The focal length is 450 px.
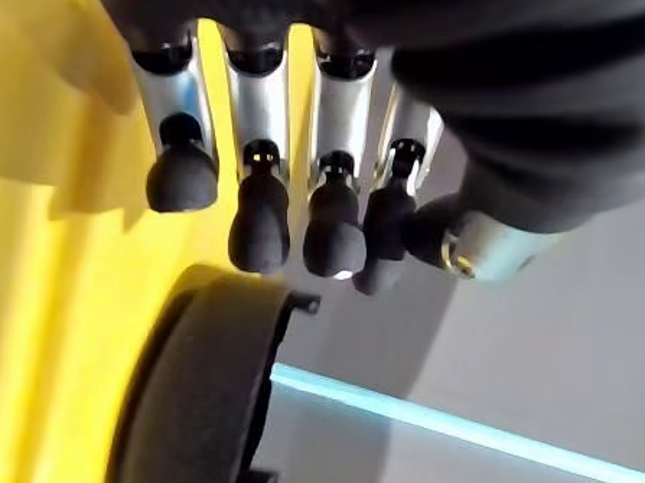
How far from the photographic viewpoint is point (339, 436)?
0.838m

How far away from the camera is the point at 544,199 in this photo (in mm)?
77

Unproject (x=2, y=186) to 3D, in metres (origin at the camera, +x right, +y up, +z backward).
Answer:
(-0.084, 0.014, -0.117)

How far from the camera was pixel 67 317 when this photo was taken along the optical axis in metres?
0.141

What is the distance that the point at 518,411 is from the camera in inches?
32.93

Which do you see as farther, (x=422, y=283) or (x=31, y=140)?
(x=422, y=283)

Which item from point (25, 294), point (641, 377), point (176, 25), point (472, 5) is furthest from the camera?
point (641, 377)

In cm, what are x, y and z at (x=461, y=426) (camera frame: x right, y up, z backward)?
(25.8, -34.6, -82.8)

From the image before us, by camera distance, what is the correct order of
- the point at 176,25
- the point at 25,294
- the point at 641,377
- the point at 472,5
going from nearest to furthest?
the point at 472,5
the point at 176,25
the point at 25,294
the point at 641,377

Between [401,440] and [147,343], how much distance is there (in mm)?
759

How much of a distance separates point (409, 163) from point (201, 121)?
54 mm

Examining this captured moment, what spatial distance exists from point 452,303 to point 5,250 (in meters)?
0.820

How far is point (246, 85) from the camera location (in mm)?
113

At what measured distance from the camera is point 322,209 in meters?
0.117

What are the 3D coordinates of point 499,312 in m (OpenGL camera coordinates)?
(0.330, -0.135, -0.858)

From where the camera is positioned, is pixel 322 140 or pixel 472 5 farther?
pixel 322 140

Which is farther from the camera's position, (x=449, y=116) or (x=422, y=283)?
(x=422, y=283)

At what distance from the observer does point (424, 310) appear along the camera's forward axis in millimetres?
861

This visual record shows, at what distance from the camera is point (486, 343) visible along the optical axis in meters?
0.852

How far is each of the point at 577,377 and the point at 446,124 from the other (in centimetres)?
92.6

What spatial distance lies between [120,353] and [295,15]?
14.7 cm

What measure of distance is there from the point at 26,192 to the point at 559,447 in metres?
0.956

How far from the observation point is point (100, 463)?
0.179 m
